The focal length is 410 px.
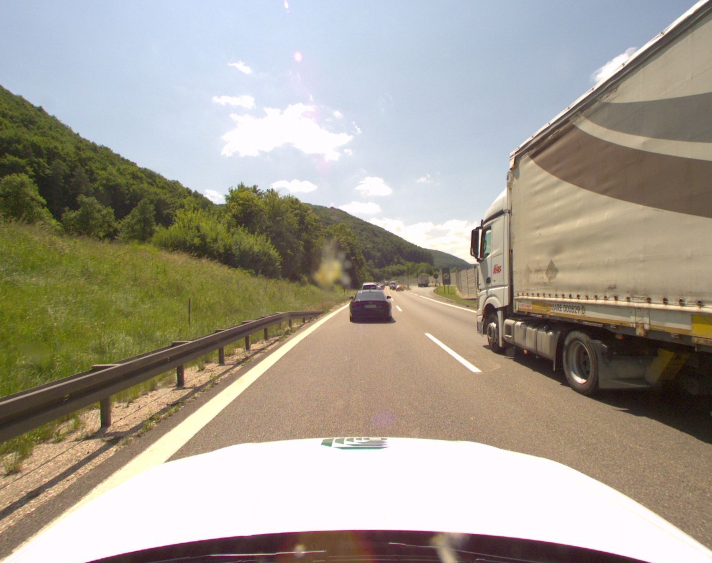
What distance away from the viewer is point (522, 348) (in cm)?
780

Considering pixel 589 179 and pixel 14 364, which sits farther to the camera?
pixel 14 364

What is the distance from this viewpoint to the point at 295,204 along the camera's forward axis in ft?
210

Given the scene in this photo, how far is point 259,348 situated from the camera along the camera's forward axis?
10.5 metres

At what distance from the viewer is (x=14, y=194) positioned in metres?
63.4

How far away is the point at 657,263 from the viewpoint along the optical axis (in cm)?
427

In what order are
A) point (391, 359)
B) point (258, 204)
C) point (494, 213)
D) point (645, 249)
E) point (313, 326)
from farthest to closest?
point (258, 204) > point (313, 326) > point (494, 213) > point (391, 359) > point (645, 249)

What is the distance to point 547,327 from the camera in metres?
6.86

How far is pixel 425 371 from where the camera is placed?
290 inches

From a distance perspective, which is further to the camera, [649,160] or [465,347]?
[465,347]

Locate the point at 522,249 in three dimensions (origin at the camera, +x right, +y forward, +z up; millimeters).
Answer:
(3017, 7469, 574)

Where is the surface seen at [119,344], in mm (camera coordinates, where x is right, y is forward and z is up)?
(-5484, 9255, -1439)

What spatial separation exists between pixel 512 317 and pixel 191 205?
38.4m

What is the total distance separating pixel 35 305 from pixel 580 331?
1102cm

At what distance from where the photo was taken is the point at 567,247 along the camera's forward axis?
6.00 meters

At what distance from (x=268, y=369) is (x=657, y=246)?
609 cm

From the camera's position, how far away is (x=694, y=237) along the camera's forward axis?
12.5ft

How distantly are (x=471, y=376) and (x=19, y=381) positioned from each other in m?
6.82

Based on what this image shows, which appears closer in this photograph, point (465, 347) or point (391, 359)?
point (391, 359)

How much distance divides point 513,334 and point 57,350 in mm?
8549

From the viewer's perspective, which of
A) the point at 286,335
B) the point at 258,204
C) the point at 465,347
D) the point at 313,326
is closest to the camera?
the point at 465,347

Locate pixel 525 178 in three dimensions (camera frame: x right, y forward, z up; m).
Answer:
(3.00, 7.30, 1.82)

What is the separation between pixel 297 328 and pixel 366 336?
11.7ft
